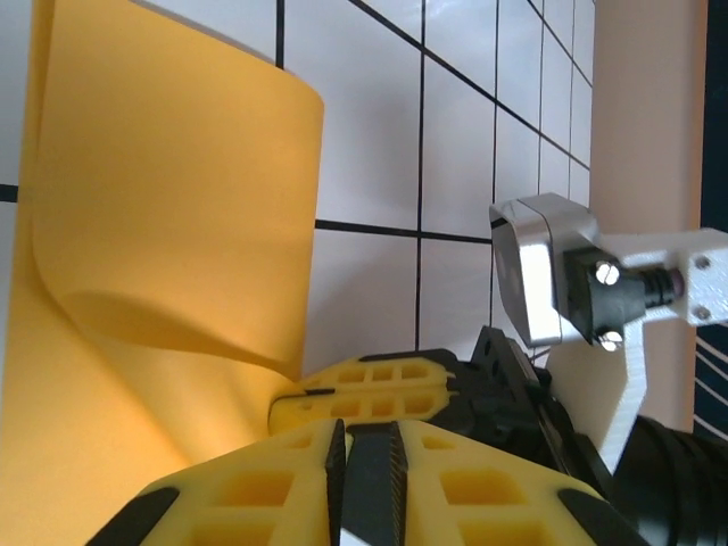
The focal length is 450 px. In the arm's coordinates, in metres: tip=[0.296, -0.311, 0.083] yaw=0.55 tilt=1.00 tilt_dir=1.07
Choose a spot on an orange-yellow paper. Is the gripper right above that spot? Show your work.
Orange-yellow paper: at (173, 147)
Going straight down, the gripper lands at: (176, 383)
Gap right in the image ~ -0.001 m
Gap up in the image ~ 0.072 m
Image right, in the arm's axes = (cos(yaw), sin(yaw)) = (cos(0.55), sin(0.55)) = (0.853, 0.523)
Image up, in the arm's axes = (-sin(yaw), cos(yaw)) = (-0.523, 0.853)
Move = gap right * image right + gap up * image up = -0.001 * (0.853, 0.523) + 0.072 * (-0.523, 0.853) = (-0.039, 0.061) m
New position = tip + move = (0.296, -0.311) + (-0.039, 0.061) = (0.257, -0.250) m
Distance to move = sqrt((-0.039)**2 + 0.061**2) = 0.072 m
Lined up (within 0.02 m)? 0.072 >= 0.02, so no
